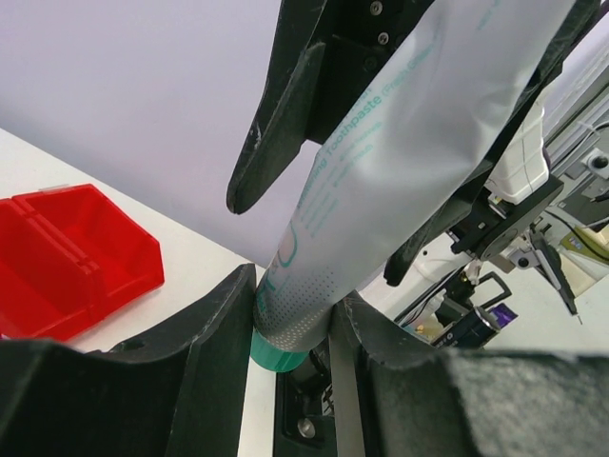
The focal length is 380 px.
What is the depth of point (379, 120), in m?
0.087
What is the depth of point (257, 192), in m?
0.141
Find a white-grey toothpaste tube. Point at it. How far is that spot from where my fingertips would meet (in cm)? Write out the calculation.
Where the fingertips would meet: pixel (289, 275), depth ≈ 14.9 cm
White-grey toothpaste tube: pixel (425, 121), depth ≈ 8.1 cm
Forward = object depth - fingertip depth = 8.1 - 14.9 = -6.8 cm
Right of the fingertips ≈ 3.2 cm
Down from the fingertips ≈ -4.1 cm
Straight-line distance = √(forward² + right² + down²) = √((-6.8)² + 3.2² + (-4.1)²) = 8.6 cm
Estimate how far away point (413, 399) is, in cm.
4.5
